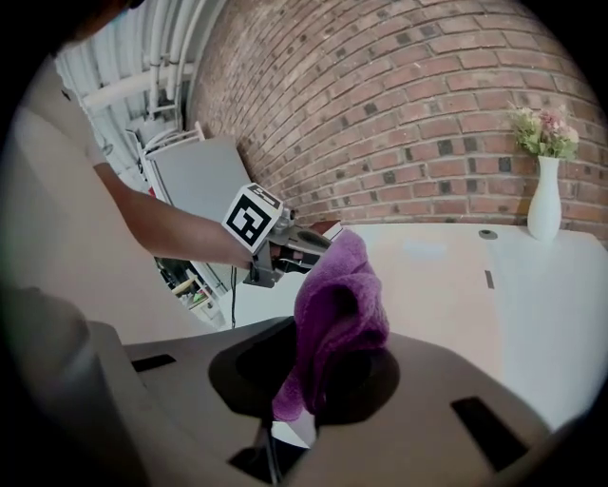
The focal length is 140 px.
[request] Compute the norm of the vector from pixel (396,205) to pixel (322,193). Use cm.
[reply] about 34.2 cm
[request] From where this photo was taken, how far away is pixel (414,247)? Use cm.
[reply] about 33.9 cm
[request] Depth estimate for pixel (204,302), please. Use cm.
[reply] about 138.9 cm
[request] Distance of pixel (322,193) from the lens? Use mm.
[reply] about 672 mm
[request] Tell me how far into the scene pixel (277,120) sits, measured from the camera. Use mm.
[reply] about 580 mm
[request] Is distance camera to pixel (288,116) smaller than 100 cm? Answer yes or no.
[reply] yes
